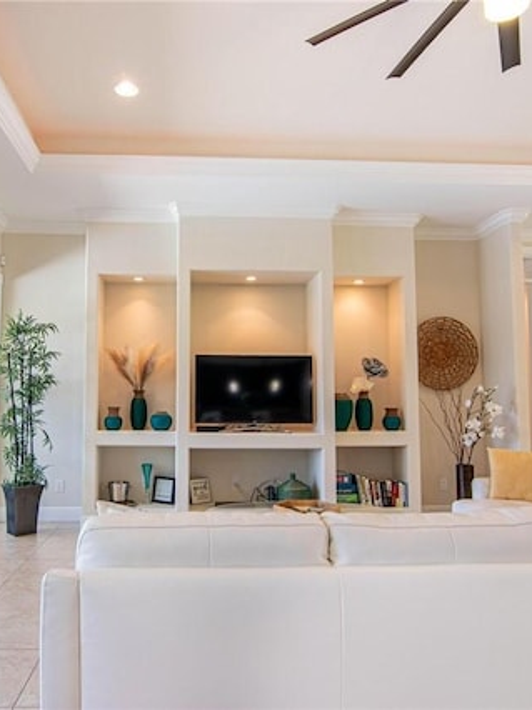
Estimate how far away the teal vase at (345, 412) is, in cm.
517.0
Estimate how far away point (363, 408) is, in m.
5.234
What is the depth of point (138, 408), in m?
5.195
